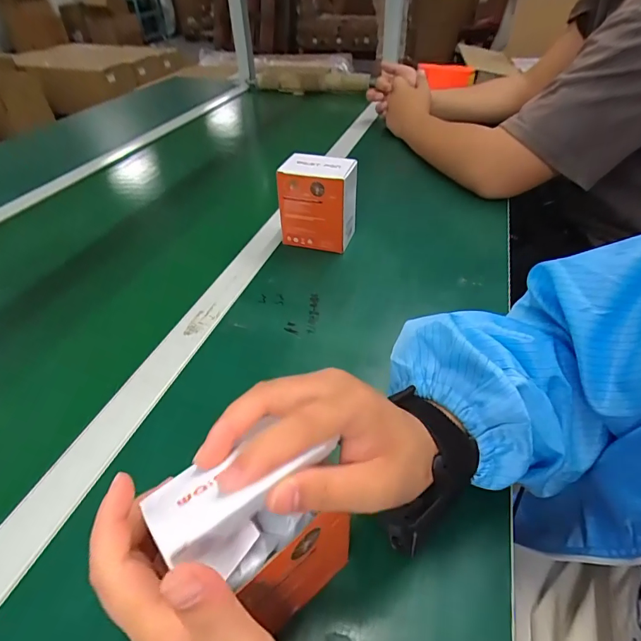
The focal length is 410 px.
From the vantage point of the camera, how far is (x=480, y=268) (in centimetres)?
71.5

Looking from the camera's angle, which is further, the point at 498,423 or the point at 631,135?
the point at 631,135

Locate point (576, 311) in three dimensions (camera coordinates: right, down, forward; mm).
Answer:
(169, -6, 271)

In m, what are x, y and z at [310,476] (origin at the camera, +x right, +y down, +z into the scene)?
(-0.005, 0.069, 0.183)

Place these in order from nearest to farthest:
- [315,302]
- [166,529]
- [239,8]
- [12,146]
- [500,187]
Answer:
1. [166,529]
2. [315,302]
3. [500,187]
4. [12,146]
5. [239,8]

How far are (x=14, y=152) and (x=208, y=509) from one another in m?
1.26

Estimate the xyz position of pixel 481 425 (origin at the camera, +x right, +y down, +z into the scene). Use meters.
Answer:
(0.095, 0.062, 0.243)

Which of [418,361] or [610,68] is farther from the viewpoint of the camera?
[610,68]

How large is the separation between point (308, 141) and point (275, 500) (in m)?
1.37

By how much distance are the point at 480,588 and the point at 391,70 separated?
3.080 ft

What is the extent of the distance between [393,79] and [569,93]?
1.398 feet

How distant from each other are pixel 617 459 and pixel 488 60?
147.9 cm

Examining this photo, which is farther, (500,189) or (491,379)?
(500,189)

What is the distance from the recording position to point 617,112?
0.53 m

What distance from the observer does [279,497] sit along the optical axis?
0.578 feet

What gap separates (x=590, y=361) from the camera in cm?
27.0

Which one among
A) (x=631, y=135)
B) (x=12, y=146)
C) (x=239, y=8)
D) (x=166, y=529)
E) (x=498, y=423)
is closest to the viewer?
(x=166, y=529)

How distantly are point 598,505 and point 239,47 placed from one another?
5.284 ft

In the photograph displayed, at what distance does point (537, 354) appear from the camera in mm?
262

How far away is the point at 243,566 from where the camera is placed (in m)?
0.18

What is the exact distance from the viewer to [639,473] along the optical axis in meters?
0.26

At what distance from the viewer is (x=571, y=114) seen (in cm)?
54.8

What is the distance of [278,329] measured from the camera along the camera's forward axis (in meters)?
0.44
